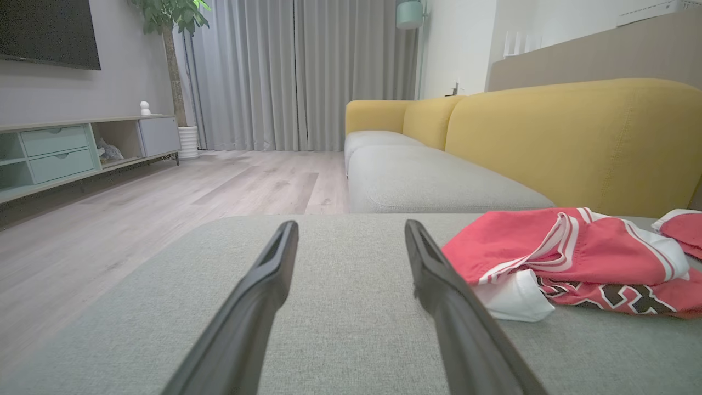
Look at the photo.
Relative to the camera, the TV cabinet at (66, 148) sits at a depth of 1.58 metres.
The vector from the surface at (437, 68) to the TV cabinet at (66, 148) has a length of 3.07 metres.
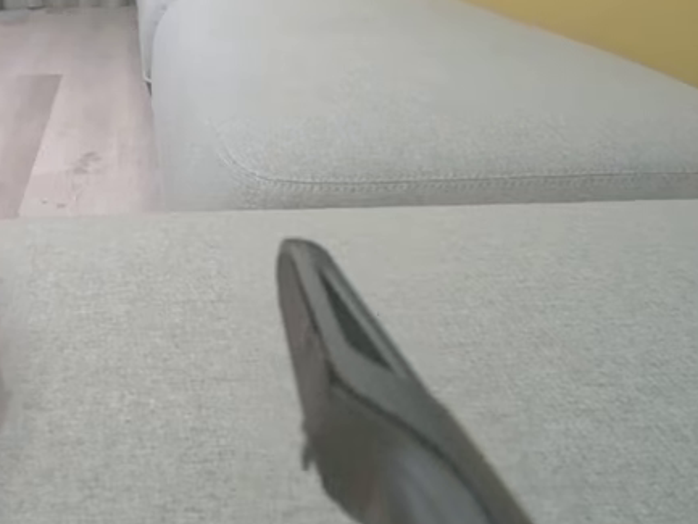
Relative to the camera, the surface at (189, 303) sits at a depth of 0.37 metres.
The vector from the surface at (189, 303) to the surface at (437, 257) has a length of 0.14 metres.
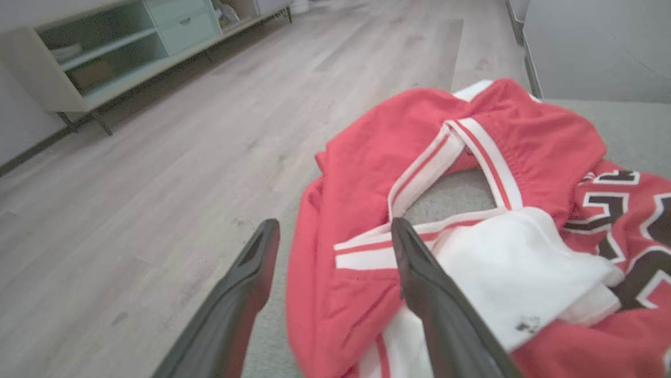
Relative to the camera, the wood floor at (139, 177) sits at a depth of 1.04 metres.
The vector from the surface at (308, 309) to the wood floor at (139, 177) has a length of 1.17 metres.
